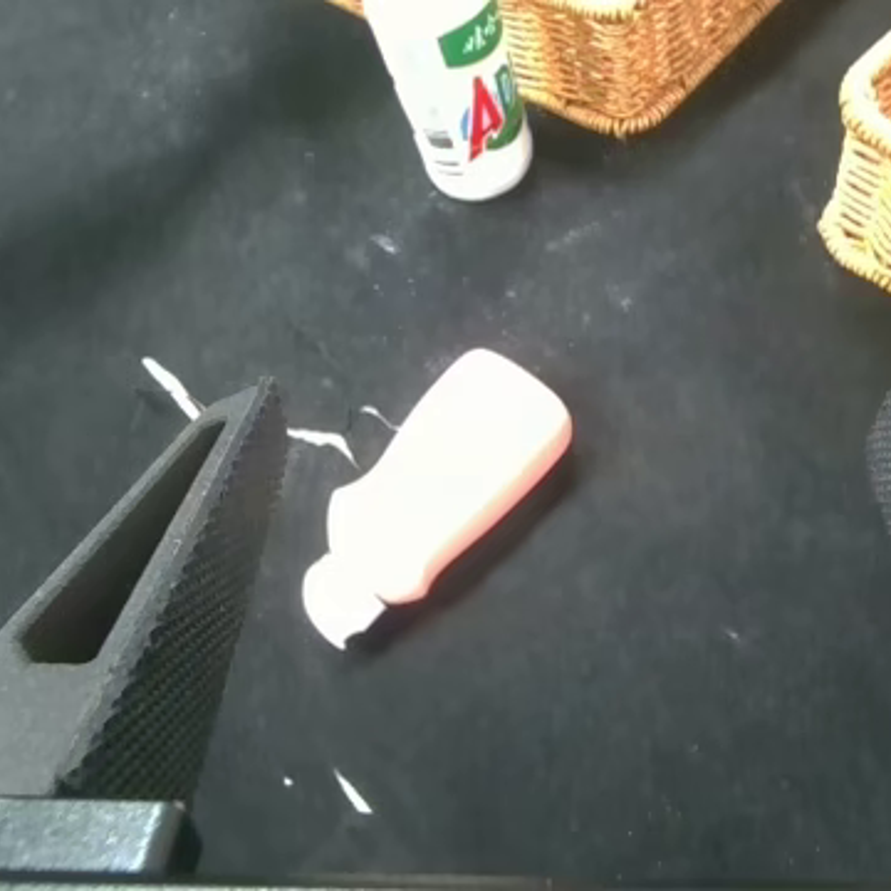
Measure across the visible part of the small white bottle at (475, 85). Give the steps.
True span: about 4.7 cm
Opposite edges: (405, 106), (514, 74)
Span in the image = sqrt((514 - 405)^2 + (106 - 74)^2) = 114 px
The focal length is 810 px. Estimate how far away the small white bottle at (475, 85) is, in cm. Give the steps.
Depth = focal length * true span / span in the image = 810 * 4.7 / 114 = 33.4 cm
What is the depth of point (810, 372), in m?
0.30
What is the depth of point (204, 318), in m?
0.38
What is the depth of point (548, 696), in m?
0.27
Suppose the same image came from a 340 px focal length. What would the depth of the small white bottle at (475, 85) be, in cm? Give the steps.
Depth = focal length * true span / span in the image = 340 * 4.7 / 114 = 14.0 cm
